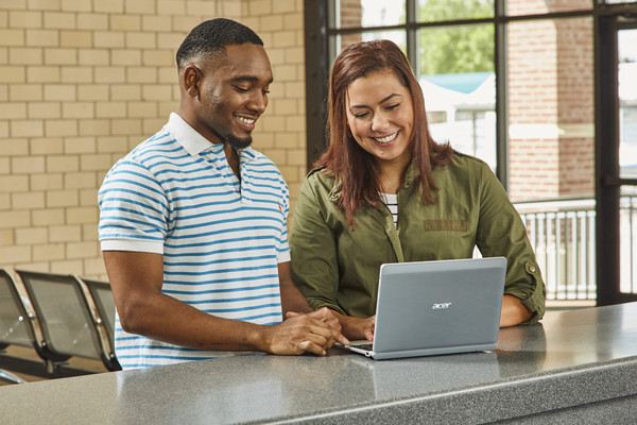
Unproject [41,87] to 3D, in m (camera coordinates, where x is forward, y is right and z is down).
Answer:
(6.49, -1.95, -0.88)

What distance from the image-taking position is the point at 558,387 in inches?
73.4

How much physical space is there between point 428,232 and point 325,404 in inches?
35.5

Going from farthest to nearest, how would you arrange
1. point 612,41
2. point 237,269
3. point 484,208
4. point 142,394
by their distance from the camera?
point 612,41 > point 484,208 > point 237,269 > point 142,394

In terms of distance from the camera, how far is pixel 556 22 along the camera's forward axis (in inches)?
249

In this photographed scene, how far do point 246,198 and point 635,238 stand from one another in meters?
4.48

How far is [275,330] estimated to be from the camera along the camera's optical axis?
2.03 m

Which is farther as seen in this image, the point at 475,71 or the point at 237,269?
the point at 475,71

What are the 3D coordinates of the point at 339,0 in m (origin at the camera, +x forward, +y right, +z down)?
(6.87, 0.15, -1.58)

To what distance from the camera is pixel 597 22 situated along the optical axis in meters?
5.98

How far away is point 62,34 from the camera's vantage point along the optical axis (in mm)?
6527

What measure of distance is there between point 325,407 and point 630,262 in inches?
191

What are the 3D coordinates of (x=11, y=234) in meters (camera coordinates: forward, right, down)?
(6.39, -2.13, 0.15)

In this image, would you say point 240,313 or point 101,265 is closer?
point 240,313

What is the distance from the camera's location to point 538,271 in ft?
8.05

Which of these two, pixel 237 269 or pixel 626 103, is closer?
pixel 237 269

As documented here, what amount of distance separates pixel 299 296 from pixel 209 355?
340 millimetres

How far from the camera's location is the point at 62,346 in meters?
4.64

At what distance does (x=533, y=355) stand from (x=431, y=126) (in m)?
4.79

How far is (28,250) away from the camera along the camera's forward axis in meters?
6.45

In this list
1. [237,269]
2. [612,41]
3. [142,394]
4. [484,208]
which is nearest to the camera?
[142,394]

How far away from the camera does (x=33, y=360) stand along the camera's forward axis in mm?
4812

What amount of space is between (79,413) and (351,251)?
1.00 metres
